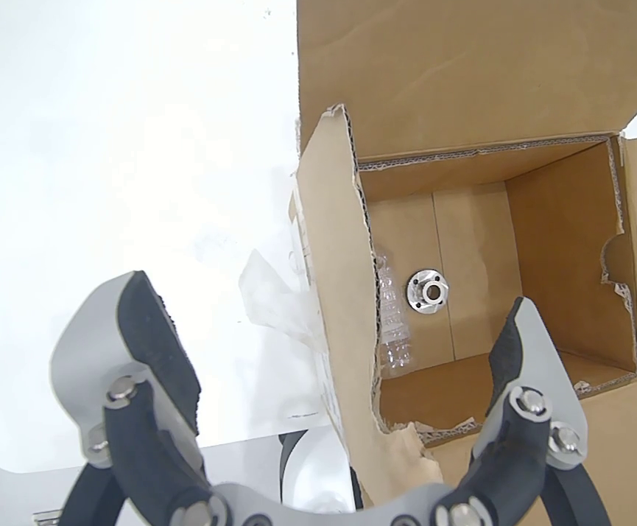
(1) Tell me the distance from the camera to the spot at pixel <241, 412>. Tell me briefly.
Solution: Close to 410 millimeters.
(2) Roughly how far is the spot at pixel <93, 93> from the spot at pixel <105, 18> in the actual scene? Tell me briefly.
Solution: Best guess: 88 millimeters.
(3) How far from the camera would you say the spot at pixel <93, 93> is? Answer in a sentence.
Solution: The camera is 398 millimeters from the spot at pixel <93, 93>.
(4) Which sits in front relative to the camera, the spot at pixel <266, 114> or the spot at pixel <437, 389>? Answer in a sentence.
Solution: The spot at pixel <437, 389> is closer to the camera.
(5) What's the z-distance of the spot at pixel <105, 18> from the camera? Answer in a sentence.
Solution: The depth is 401 millimeters.
